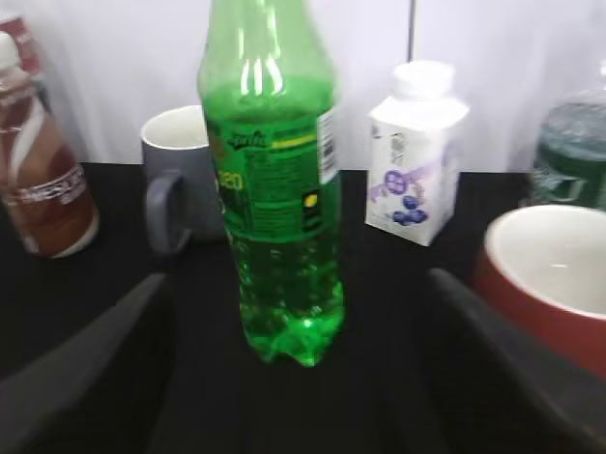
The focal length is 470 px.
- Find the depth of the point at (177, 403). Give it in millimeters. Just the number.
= 287
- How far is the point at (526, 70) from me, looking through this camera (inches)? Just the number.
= 17.4
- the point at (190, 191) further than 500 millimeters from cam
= No.
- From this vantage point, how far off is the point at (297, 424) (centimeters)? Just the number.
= 26.7
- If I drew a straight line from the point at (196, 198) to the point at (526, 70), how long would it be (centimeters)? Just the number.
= 32.4
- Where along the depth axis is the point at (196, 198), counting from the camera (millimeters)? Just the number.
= 382
